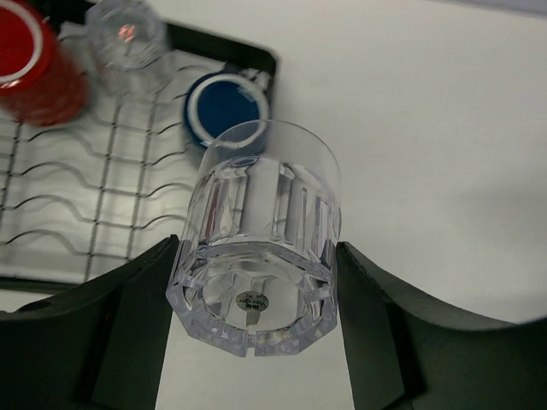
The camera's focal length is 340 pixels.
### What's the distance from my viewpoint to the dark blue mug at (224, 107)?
305 mm.

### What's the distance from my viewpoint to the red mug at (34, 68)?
269 mm.

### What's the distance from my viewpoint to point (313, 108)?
442 mm.

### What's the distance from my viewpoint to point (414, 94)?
479 mm.

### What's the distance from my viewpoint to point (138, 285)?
95 mm.

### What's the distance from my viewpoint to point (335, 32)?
457 mm.

